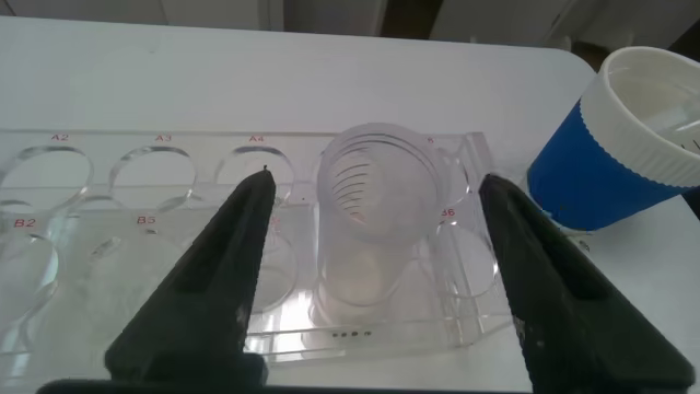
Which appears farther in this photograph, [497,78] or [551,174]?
[497,78]

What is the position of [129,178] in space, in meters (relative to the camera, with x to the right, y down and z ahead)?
(-0.115, -0.012, 0.187)

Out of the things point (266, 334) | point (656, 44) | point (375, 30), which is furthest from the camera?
point (656, 44)

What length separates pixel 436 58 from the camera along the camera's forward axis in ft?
0.97

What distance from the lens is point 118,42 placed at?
25.1 centimetres

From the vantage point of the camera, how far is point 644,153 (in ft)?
0.51

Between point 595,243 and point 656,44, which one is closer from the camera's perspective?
point 595,243

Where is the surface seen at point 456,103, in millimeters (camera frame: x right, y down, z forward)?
(84, -75, 271)

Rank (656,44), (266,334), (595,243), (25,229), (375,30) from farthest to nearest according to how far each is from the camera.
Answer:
(656,44), (375,30), (595,243), (266,334), (25,229)

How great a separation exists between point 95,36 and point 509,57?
32.9 cm

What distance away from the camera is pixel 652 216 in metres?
0.24

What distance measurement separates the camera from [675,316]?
0.21m

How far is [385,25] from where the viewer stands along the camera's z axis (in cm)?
146.0

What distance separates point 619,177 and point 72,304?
0.26 meters

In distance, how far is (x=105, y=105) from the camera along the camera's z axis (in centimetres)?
22.1

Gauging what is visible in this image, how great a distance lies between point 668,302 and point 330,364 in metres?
0.21

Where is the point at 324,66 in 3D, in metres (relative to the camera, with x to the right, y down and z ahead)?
(-0.018, -0.103, 0.271)

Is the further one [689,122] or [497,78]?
[497,78]

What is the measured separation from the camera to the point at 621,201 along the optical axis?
18.1 centimetres

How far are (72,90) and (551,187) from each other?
0.30 m

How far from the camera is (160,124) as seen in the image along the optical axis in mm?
221

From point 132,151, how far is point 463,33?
139.5 centimetres
